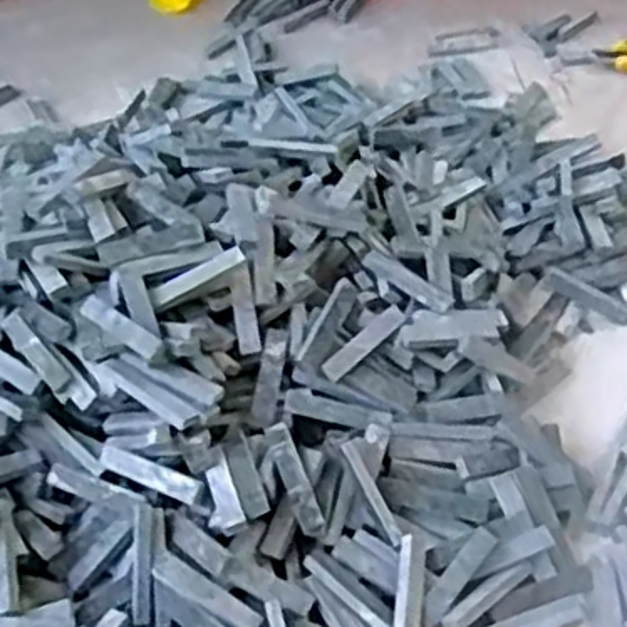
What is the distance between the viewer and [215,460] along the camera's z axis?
558mm

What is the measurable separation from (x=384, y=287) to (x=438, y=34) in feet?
1.324

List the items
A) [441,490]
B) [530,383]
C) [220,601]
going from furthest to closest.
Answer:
[530,383]
[441,490]
[220,601]

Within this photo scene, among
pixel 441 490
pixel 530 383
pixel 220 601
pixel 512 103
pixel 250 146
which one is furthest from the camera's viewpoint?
pixel 512 103

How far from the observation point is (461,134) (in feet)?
2.709

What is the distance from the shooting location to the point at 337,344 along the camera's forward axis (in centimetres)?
61.3

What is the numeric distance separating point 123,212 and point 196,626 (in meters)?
0.258

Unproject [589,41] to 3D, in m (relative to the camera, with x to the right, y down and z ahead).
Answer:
(0.249, -0.245, 0.928)

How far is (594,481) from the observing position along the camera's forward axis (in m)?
0.591

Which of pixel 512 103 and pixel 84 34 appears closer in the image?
pixel 512 103

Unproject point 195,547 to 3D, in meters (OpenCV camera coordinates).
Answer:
(-0.062, 0.122, 0.530)

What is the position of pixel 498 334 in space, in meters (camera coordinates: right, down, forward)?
(0.115, 0.013, 0.630)

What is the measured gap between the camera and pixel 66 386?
580 mm

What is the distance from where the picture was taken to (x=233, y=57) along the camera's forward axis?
3.015 feet

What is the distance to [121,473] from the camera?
21.92 inches

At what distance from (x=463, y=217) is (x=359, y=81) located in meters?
0.219

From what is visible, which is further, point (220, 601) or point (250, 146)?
point (250, 146)

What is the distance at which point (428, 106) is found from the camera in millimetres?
844

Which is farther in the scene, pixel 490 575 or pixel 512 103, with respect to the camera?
pixel 512 103

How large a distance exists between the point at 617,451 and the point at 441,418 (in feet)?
0.353

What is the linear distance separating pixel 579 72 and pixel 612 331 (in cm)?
30.2

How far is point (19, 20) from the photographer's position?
991 mm

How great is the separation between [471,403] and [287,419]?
11.5 cm
